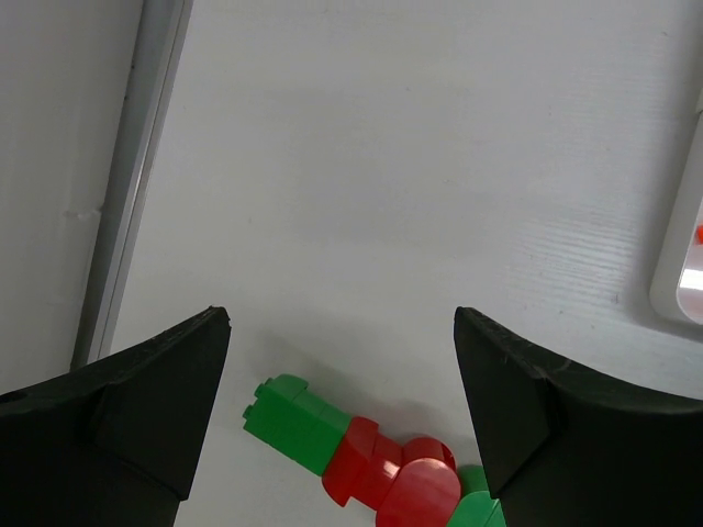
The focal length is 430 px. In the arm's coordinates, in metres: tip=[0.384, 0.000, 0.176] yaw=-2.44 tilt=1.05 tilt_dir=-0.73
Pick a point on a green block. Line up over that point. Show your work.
Green block: pixel (291, 417)
Where the gripper would land: (400, 324)
Offset right in the image ≈ -0.063 m
Offset up in the image ≈ -0.058 m
Image right, in the arm's axes = (cos(yaw), sin(yaw)) = (cos(-2.44), sin(-2.44)) = (-0.764, -0.645)
Image up, in the arm's axes = (-sin(yaw), cos(yaw)) = (0.645, -0.764)
Move = offset right × image right + offset up × image up = -0.063 × (-0.764, -0.645) + (-0.058) × (0.645, -0.764) = (0.011, 0.085) m
New position = tip + move = (0.384, 0.000) + (0.011, 0.085) = (0.395, 0.085) m
Length of the move = √(0.011² + 0.085²) = 0.086 m
Lined up before moving (within 0.02 m)? 0.086 ≥ 0.02, so no
